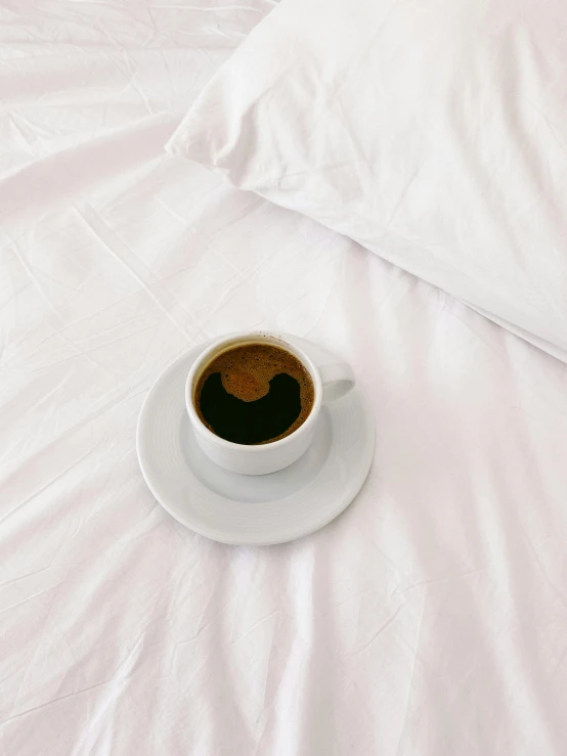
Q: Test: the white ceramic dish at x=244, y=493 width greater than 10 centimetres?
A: yes
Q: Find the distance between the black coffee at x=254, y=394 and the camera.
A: Maybe 58.5 centimetres.
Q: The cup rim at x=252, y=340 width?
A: 8.3 centimetres wide.
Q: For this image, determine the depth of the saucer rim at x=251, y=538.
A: The camera is 55.2 centimetres from the saucer rim at x=251, y=538.
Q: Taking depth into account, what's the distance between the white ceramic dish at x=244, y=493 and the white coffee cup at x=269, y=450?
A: Somewhere around 4.5 centimetres.
